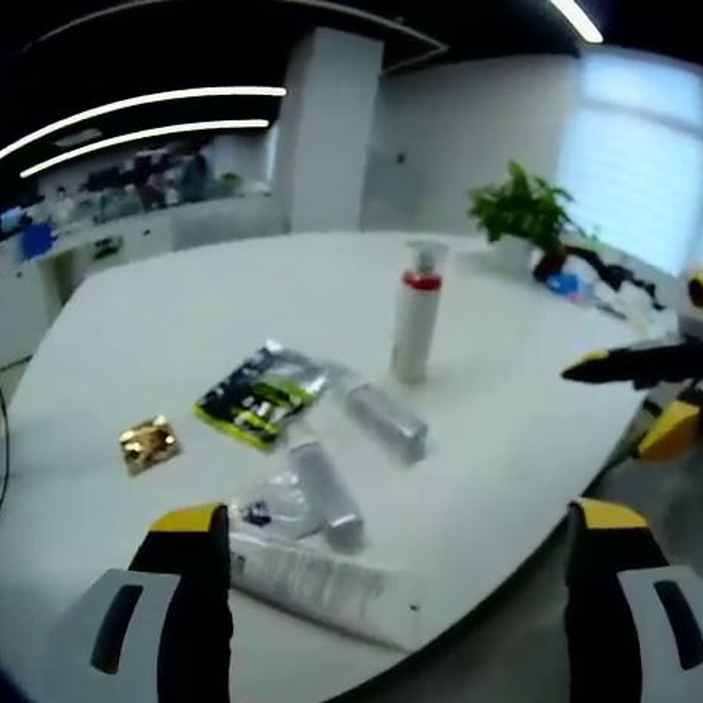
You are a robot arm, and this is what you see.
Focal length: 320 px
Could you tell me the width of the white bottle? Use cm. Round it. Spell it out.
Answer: Four centimetres
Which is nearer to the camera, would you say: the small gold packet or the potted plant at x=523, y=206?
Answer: The small gold packet
